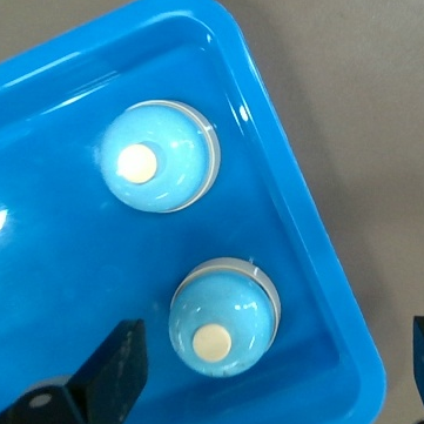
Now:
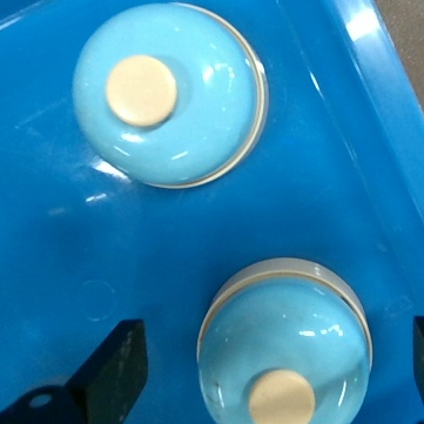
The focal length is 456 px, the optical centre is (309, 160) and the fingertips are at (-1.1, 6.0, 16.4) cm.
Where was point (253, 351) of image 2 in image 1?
[198, 313]
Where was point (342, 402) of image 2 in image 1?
[250, 344]
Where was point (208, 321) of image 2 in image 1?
[177, 295]
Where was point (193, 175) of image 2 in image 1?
[171, 205]
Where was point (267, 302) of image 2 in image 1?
[209, 285]
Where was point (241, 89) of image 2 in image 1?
[196, 155]
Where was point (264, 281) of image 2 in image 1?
[210, 272]
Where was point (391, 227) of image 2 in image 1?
[293, 239]
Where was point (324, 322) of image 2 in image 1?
[241, 297]
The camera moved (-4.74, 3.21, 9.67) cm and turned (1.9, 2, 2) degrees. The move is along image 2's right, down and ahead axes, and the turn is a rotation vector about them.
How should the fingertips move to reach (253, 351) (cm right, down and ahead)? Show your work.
Same point in image 1: (198, 313)
Lens distortion: small
Corrected for the turn = (198, 313) rotated by (-1.9, -2, -2) degrees = (185, 336)
Shift in x = 185 − 253 = -68 px
Pixels from centre = 185 − 309 = -124 px
Depth = (focal length × move right − pixels from centre × move ahead) / shift = (456 × (-4.74) − (-124) × 9.67) / (-68) = (-2161.44 − (-1199.08)) / (-68) = -962.36 / (-68) = 14.2 cm
Right of the camera = (x − centre x) × depth / focal length = (253 − 309) × 14.2 / 456 = -1.7 cm
Down from the camera = (y − centre y) × depth / focal length = (351 − 160) × 14.2 / 456 = 5.9 cm
From the fingertips = (right, down, depth) − fingertips = (-1.7, 5.9, 14.2) − (-1.1, 6.0, 16.4) = (-0.6, -0.1, -2.2) cm
Between the fingers? yes
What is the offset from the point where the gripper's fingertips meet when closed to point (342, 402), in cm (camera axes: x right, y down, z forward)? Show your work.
Same point in image 1: (250, 344)
Lens distortion: small
Corrected for the turn = (250, 344) rotated by (-1.9, -2, -2) degrees = (240, 365)
Shift in x = 240 − 342 = -102 px
Pixels from centre = 240 − 309 = -69 px
Depth = (focal length × move right − pixels from centre × move ahead) / shift = (456 × (-4.74) − (-69) × 9.67) / (-102) = (-2161.44 − (-667.23)) / (-102) = -1494.21 / (-102) = 14.6 cm
Right of the camera = (x − centre x) × depth / focal length = (342 − 309) × 14.6 / 456 = 1.1 cm
Down from the camera = (y − centre y) × depth / focal length = (402 − 160) × 14.6 / 456 = 7.7 cm
From the fingertips = (right, down, depth) − fingertips = (1.1, 7.7, 14.6) − (-1.1, 6.0, 16.4) = (2.2, 1.7, -1.8) cm
Between the fingers? maybe
